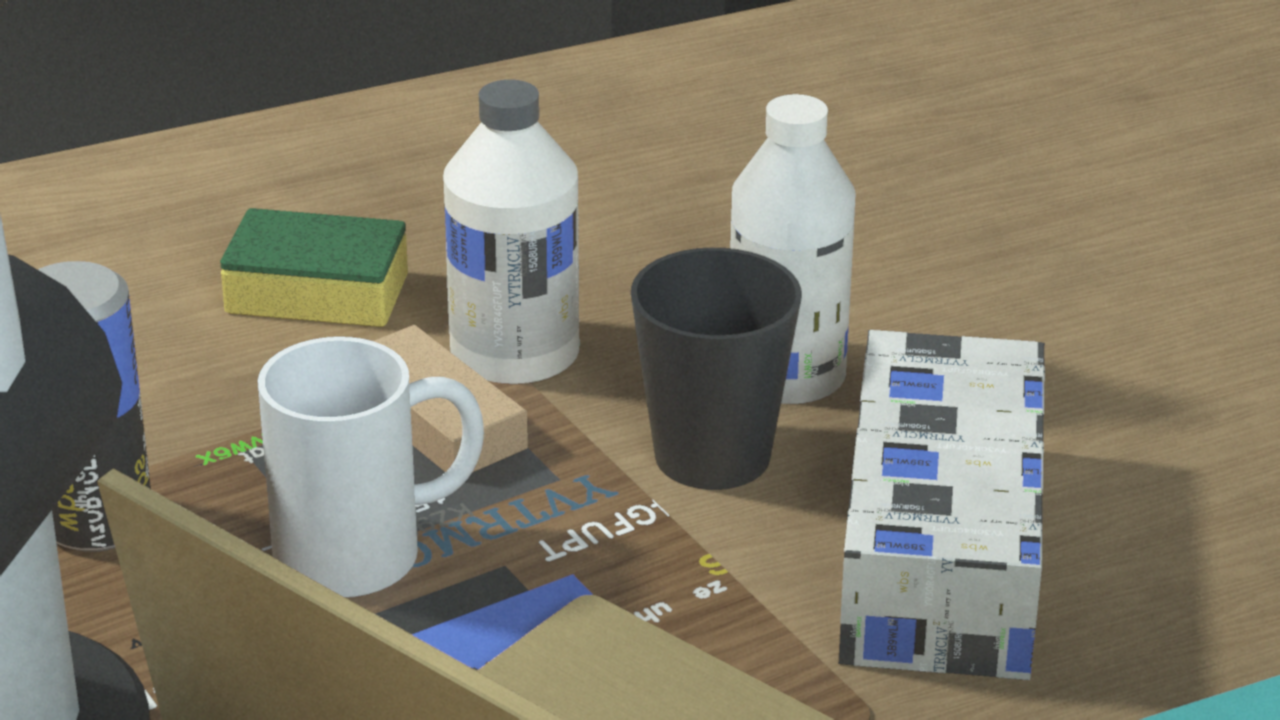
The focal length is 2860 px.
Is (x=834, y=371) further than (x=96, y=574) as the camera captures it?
Yes

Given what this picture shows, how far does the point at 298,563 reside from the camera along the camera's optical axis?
1.325 m

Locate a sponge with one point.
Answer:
(314, 267)

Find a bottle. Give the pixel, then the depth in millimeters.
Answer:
[802,236], 1411 millimeters

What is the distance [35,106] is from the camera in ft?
11.485

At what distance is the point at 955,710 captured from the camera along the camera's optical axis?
1.267 meters

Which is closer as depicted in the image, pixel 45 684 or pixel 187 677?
pixel 187 677

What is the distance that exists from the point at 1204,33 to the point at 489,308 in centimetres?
59.1

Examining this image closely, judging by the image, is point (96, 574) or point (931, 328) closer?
point (96, 574)

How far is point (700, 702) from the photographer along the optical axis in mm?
1249

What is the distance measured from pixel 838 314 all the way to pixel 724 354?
0.121 m

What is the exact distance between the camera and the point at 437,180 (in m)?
1.654

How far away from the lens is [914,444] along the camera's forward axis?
1.324 m

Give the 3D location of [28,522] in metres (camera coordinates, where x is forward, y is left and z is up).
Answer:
(1.098, 0.235, -0.062)

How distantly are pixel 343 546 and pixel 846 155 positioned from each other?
0.493 metres

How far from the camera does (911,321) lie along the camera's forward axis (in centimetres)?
153.1

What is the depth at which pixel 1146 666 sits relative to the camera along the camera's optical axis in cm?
129.3

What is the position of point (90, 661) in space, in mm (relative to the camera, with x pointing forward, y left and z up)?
(1235, 237, -130)

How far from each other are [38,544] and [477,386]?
0.342 meters
